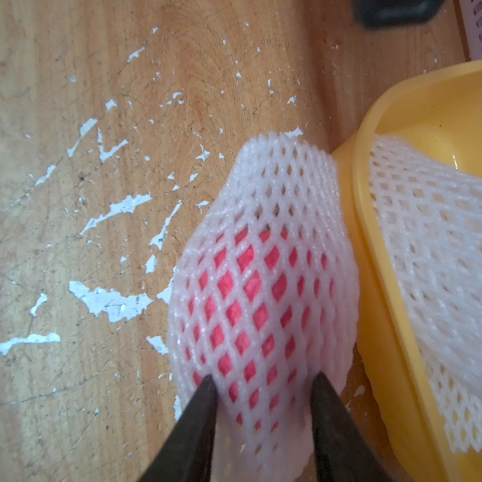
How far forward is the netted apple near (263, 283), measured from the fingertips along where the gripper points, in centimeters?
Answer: 0.7
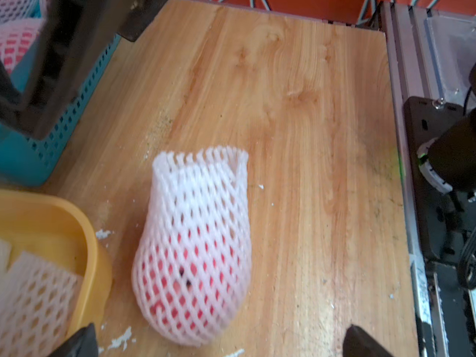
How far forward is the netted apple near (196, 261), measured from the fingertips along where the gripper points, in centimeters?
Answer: 4.6
